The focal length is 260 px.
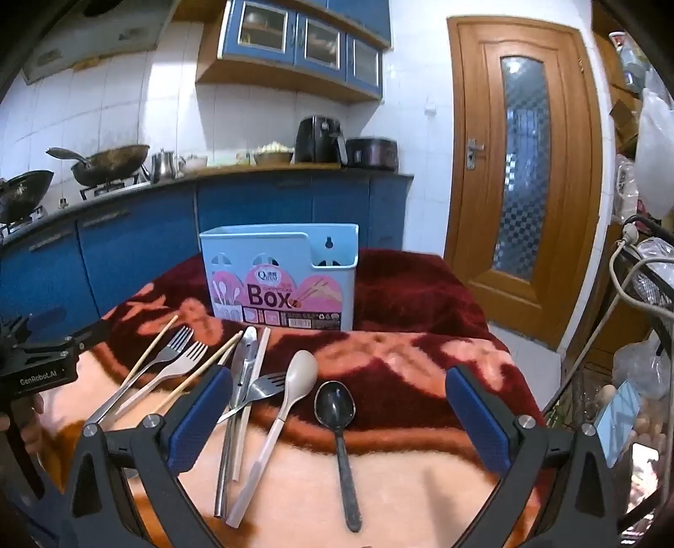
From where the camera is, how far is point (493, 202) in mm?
1146

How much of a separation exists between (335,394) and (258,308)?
0.154 metres

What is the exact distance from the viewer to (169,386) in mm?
193

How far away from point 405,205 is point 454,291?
4.234 ft

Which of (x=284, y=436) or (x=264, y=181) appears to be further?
(x=264, y=181)

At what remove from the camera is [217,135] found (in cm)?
100.5

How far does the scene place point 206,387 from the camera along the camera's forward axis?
0.277 ft

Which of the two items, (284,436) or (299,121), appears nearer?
(284,436)

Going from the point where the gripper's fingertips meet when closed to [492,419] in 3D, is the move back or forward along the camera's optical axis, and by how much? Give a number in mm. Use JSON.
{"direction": "back", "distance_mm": 63}

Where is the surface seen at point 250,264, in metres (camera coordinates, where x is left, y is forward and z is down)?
(0.096, 0.274, -0.031)

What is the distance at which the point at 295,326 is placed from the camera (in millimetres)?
299

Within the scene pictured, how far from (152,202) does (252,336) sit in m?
0.589

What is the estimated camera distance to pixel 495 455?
58 mm

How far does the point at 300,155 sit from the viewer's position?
118.5 cm

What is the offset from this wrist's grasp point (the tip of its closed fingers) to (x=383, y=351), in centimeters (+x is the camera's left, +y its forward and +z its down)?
(-4.5, 12.5, 2.3)

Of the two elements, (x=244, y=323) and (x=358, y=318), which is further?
(x=358, y=318)

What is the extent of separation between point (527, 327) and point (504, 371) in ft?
4.401

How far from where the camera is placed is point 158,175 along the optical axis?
808mm

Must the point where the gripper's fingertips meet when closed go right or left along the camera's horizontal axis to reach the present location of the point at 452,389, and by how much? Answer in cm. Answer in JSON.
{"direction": "right", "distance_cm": 4.8}

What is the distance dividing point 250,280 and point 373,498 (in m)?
0.245

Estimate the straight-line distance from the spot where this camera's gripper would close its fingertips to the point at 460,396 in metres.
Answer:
0.063

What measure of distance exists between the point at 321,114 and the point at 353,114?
26.5 cm

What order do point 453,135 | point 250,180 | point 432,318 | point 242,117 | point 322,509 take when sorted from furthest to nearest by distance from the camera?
point 453,135
point 242,117
point 250,180
point 432,318
point 322,509

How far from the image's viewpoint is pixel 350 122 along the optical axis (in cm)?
154.4

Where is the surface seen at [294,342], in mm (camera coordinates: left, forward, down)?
(46, 266, 52)

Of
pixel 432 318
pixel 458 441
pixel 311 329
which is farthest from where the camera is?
pixel 432 318

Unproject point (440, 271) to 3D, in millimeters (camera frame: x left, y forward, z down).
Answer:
(-187, 444, -38)
